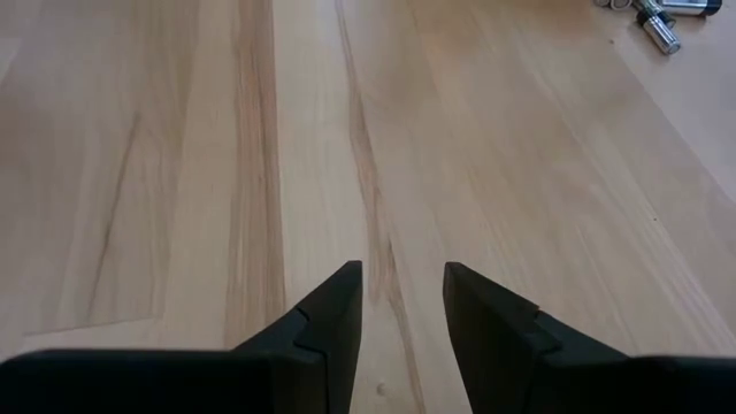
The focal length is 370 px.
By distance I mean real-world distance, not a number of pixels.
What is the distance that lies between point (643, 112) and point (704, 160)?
4.1cm

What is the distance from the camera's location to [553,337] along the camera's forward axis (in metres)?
0.063

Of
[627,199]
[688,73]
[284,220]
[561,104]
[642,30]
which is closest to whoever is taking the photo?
[284,220]

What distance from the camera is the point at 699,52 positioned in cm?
25.4

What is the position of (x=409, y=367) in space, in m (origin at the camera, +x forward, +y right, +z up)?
(0.135, 0.015, -0.057)

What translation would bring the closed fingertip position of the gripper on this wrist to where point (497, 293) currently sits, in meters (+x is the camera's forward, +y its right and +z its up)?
(-0.026, 0.018, 0.000)

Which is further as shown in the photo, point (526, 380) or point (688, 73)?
point (688, 73)

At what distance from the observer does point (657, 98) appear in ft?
0.738

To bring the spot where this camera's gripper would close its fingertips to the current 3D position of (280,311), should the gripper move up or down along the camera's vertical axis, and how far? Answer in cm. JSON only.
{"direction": "down", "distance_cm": 2.0}

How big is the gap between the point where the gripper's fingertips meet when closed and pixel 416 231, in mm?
56

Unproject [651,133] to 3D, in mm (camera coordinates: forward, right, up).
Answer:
(209, 160, 43)

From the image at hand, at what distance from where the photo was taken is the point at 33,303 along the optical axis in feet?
0.440

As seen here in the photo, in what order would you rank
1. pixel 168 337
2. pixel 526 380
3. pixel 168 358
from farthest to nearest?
pixel 168 337 → pixel 526 380 → pixel 168 358

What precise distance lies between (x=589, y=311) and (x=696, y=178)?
109 millimetres

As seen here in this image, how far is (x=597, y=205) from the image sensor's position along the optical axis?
0.180 metres

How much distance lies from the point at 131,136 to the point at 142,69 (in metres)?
0.047

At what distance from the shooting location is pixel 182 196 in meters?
0.162

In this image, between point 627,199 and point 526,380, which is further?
point 627,199

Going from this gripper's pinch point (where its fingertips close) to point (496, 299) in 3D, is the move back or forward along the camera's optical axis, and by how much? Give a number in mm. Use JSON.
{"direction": "back", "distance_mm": 30}

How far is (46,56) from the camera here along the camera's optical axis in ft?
0.645

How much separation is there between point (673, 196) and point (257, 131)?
21.2 centimetres

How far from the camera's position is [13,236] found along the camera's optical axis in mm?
146

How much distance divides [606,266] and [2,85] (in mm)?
301

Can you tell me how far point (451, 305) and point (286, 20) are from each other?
209 mm

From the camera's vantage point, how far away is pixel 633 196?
18.5cm

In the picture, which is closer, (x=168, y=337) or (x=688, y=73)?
(x=168, y=337)

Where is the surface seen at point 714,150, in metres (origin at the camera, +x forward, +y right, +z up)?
(0.207, 0.194, 0.033)
